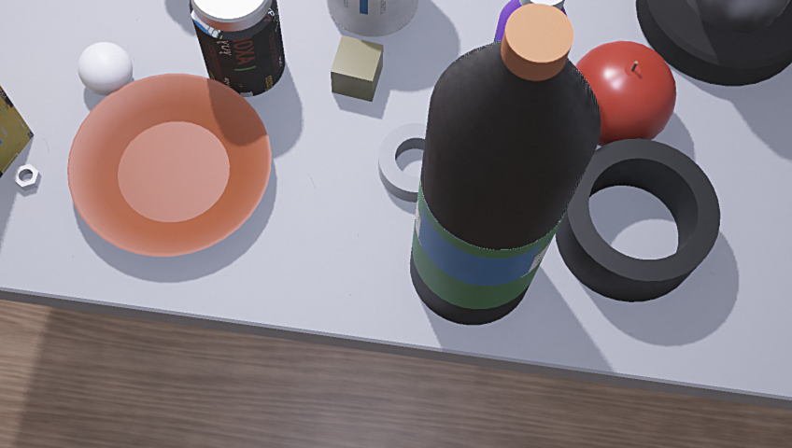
The z-distance from the camera to the nut at [22, 173] is 74 centimetres.
Seen from the camera, the cube at [357, 68] lies at a depth of 75 centimetres.
Comparing the bottle at [500, 167] and the surface at [776, 3], the more distant object is the surface at [776, 3].
From the lens, the plate at [169, 164] is about 75 centimetres away.
From the lens, the surface at [150, 90] is about 76 centimetres away.
